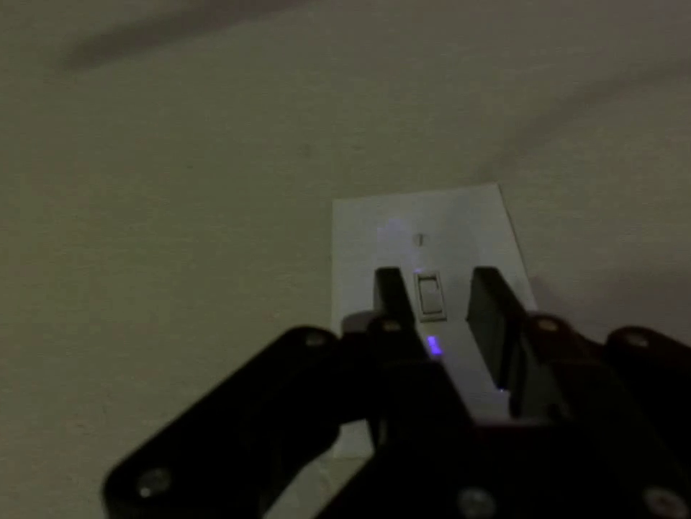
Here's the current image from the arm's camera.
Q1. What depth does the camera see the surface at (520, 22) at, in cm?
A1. 34.0 cm

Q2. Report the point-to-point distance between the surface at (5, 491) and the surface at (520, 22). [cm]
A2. 37.2 cm

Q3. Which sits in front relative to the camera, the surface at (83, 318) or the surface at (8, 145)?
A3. The surface at (83, 318)

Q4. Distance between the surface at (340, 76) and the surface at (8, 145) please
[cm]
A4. 22.6 cm

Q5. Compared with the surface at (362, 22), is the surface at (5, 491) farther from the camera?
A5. No

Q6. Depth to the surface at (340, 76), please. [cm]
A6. 33.8 cm

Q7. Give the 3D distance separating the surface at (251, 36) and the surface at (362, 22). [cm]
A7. 8.2 cm

